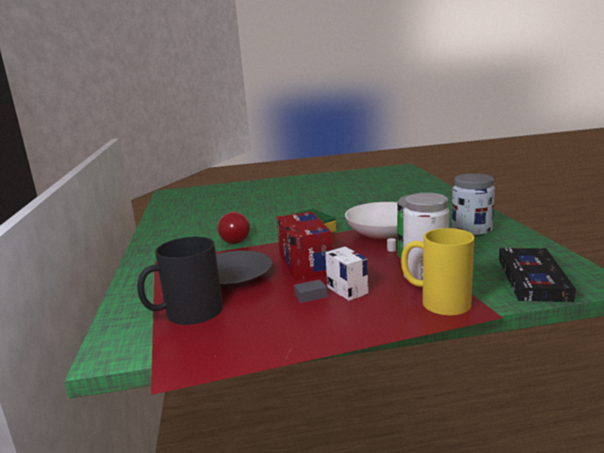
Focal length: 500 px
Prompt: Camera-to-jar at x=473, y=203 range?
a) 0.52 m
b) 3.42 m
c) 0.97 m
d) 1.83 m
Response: c

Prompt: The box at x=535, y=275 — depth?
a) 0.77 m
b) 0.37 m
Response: a

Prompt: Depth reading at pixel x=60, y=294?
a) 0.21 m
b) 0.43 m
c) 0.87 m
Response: c

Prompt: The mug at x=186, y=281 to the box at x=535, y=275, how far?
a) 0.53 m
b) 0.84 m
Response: a

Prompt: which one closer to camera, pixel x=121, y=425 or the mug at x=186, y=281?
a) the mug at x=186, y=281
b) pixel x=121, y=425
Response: a

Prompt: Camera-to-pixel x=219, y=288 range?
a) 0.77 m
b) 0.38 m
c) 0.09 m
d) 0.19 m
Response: a

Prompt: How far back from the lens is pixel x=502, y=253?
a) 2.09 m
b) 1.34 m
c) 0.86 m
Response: c

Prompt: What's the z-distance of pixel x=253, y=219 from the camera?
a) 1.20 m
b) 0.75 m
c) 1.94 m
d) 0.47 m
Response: a

